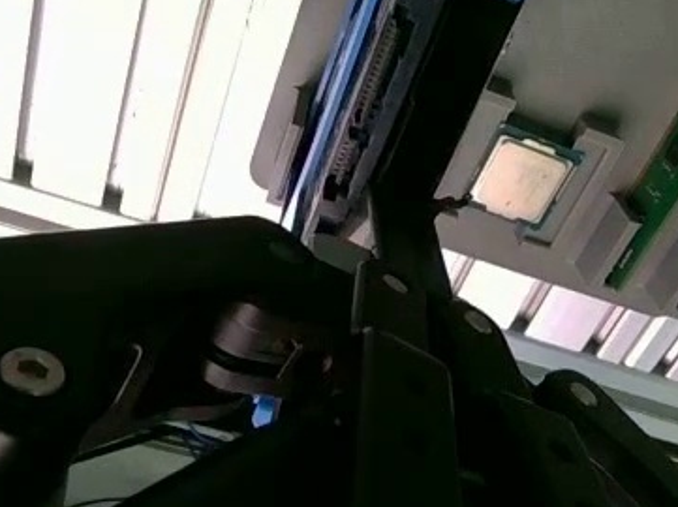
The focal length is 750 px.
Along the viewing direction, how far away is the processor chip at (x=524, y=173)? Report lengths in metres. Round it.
0.29 metres
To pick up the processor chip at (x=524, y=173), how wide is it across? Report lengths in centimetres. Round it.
3 centimetres
